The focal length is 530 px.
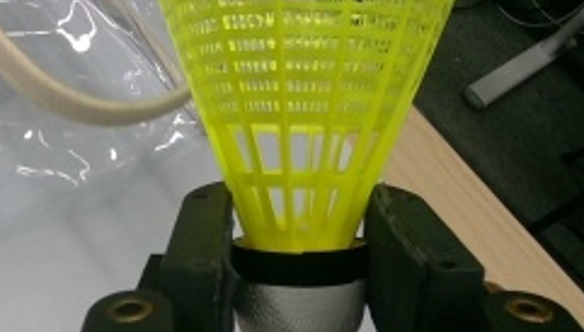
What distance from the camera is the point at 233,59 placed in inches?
3.22

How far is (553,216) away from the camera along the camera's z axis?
1078 mm

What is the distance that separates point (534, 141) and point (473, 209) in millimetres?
1099

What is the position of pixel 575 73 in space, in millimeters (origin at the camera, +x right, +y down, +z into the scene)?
(825, -267, 1609)

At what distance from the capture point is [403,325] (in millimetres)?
79

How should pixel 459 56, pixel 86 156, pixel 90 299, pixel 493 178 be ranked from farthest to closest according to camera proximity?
pixel 459 56 → pixel 493 178 → pixel 86 156 → pixel 90 299

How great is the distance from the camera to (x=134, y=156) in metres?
0.34

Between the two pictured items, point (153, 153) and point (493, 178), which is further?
point (493, 178)

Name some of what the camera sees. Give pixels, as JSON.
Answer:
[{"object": "yellow plastic shuttlecock", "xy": [301, 88]}]

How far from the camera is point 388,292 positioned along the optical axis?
3.36 inches

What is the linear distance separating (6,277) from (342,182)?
0.872 feet

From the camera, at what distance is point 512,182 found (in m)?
1.33

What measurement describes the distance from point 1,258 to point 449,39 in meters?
1.42

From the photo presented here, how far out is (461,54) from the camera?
1.50 m

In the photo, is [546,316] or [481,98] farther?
[481,98]

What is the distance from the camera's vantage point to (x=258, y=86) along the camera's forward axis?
8.2cm

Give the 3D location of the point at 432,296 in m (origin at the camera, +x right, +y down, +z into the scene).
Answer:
(0.019, 0.018, 0.073)

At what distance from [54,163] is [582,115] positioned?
5.065 feet
